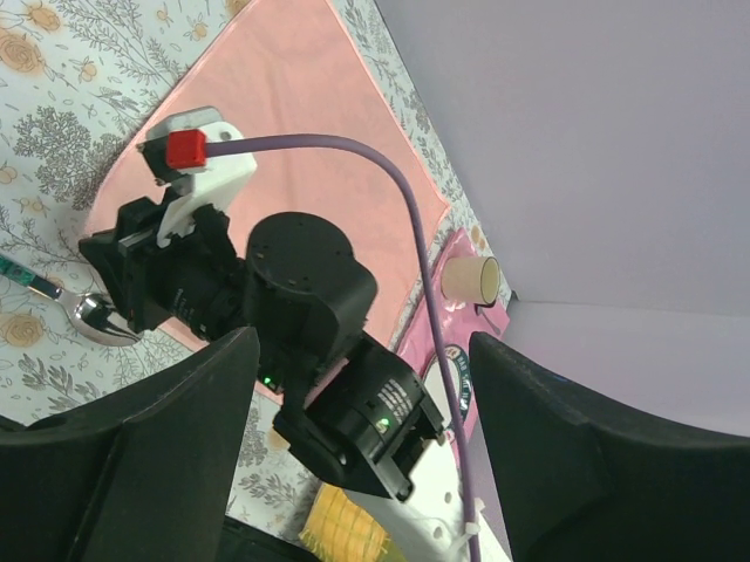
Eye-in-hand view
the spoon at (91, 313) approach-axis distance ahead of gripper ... 0.149 m
